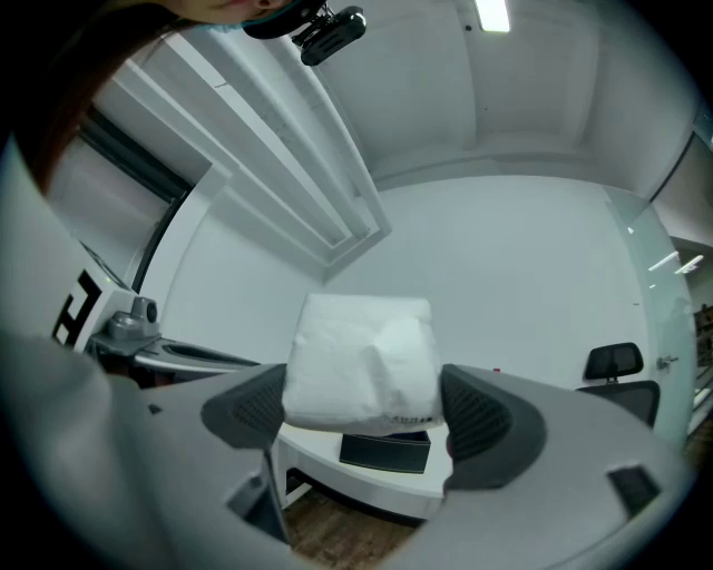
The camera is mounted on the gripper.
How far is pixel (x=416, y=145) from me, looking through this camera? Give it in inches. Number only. 67.1
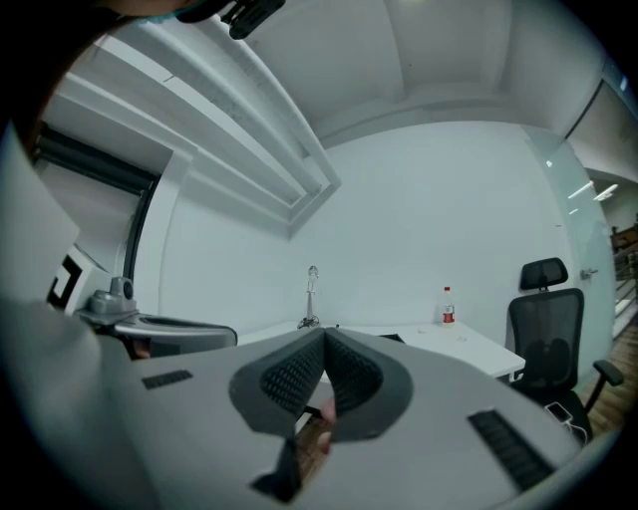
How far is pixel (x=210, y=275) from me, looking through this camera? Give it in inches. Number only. 27.6
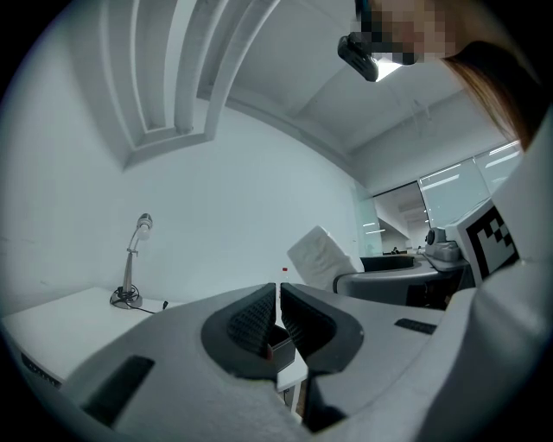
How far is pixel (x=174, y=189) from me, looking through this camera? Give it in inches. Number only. 26.5
